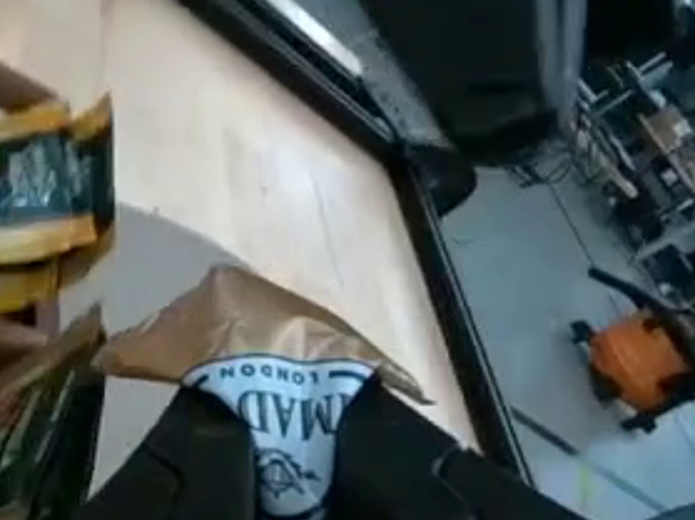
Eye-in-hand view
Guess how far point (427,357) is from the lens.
544 millimeters
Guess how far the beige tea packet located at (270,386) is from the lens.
88 millimeters
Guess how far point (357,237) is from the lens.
560 millimeters
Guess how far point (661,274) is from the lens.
4816 millimeters
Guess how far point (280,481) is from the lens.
80 millimeters
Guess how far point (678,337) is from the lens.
3768 millimeters
